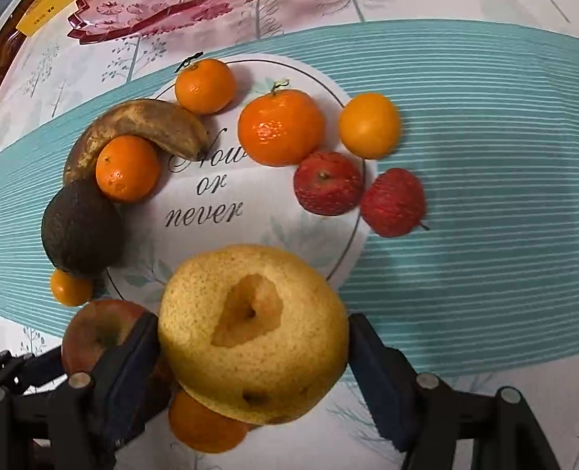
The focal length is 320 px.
Of pixel x=24, y=300 and pixel x=348, y=356, which has the smaller depth? Answer in JSON.
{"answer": "pixel x=348, y=356"}

Which sits closer to the camera, pixel x=8, y=93 or pixel x=24, y=411, in this frame? Answer in JSON.
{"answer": "pixel x=24, y=411"}

Calculate the distance from pixel x=8, y=93 to pixel x=24, y=411. Report lengths in cm. Answer in JSON.
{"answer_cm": 62.0}

What distance separates pixel x=24, y=300 from pixel x=327, y=131? Report lengths in cm. Answer in JSON.
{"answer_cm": 31.1}

Along the viewing direction, how far away is pixel x=497, y=347? Report lengths in cm. Answer in JSON.
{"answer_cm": 12.8}

Estimate the distance between the camera and pixel x=495, y=355. Report lengths in cm. Answer in JSON.
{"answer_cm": 12.8}

